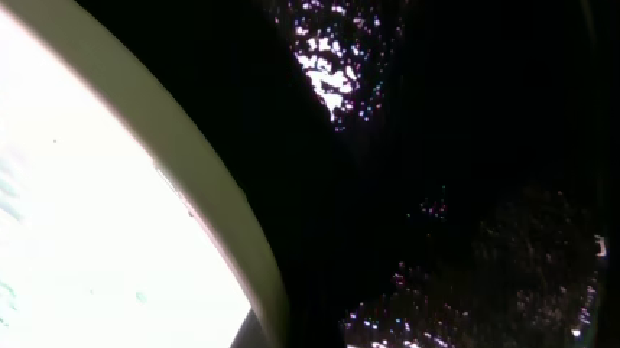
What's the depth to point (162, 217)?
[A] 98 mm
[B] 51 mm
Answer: A
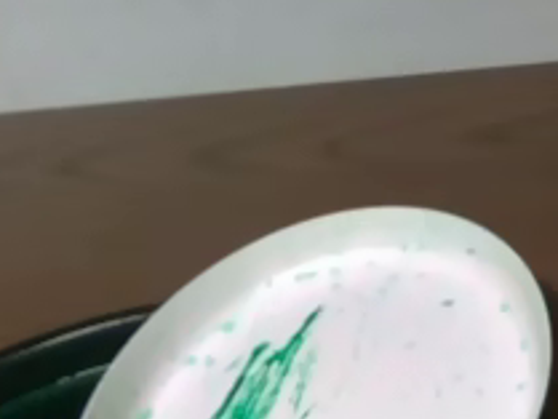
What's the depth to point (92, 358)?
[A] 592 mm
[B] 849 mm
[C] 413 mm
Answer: C
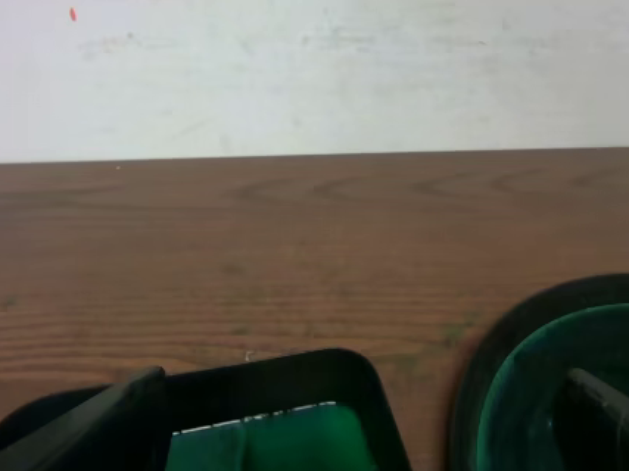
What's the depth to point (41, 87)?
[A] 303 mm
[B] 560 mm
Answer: B
